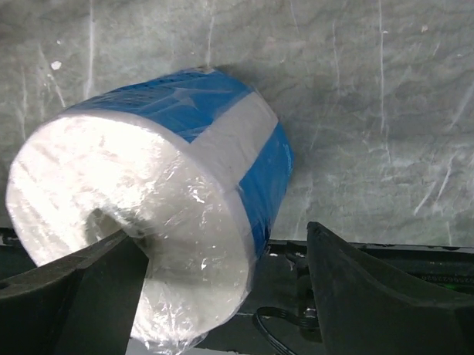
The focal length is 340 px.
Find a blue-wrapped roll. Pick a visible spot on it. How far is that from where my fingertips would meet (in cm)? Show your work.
Where the fingertips would meet: pixel (227, 225), depth ≈ 14.9 cm
Blue-wrapped roll: pixel (161, 201), depth ≈ 11.8 cm
Ahead = object depth - fingertip depth = 11.8 - 14.9 = -3.1 cm
Right of the fingertips ≈ -2.2 cm
Down from the fingertips ≈ -1.3 cm
Total distance = √(ahead² + right² + down²) = √((-3.1)² + (-2.2)² + (-1.3)²) = 4.0 cm
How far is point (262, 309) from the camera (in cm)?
24.9
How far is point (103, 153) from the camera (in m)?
0.12
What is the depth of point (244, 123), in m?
0.15
